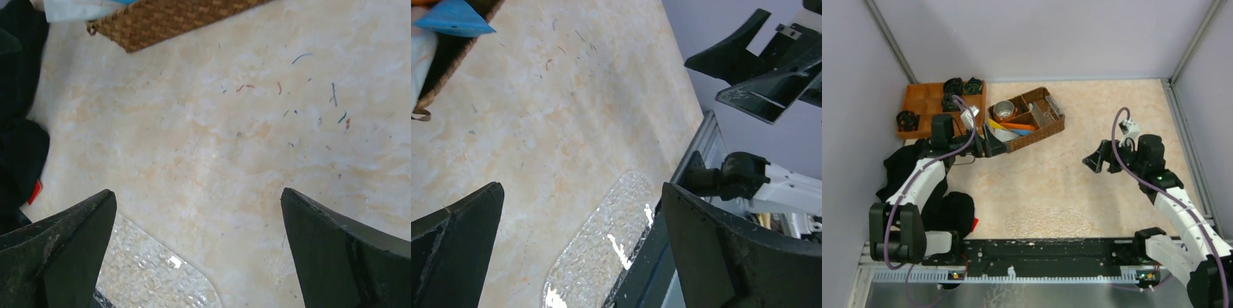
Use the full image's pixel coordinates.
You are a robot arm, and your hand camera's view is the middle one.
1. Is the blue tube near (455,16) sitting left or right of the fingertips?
Left.
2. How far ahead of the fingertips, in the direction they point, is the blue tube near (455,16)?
4.0 inches.
